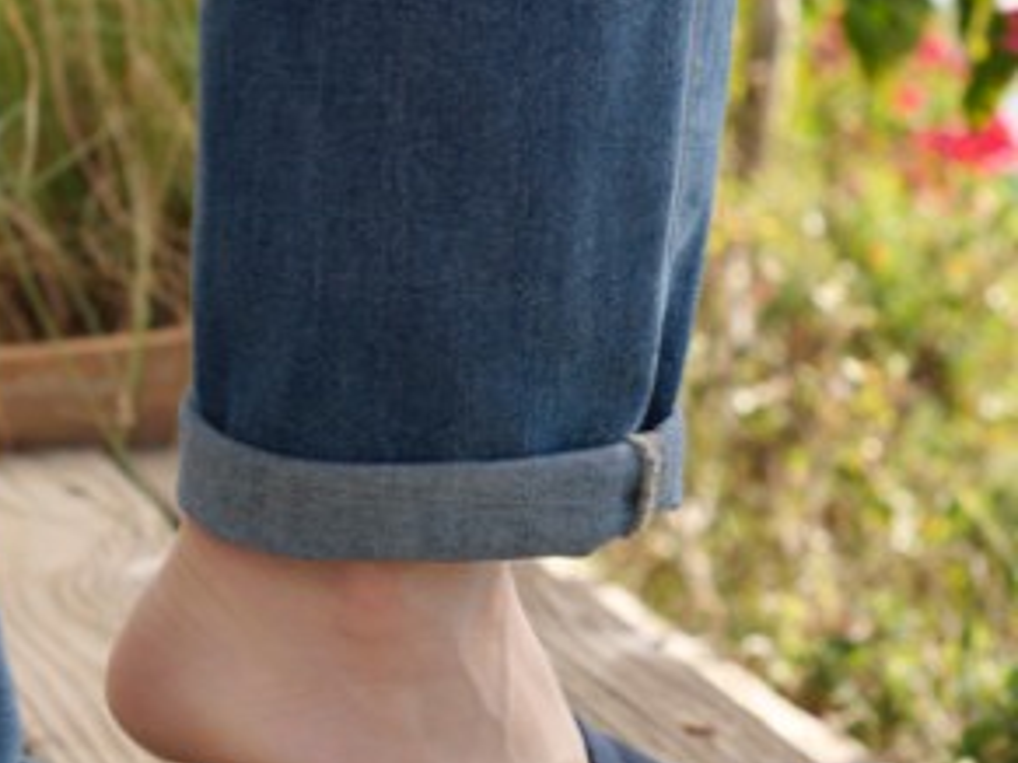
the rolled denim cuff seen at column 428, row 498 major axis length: 16 centimeters
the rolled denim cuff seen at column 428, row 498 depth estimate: 138 centimeters
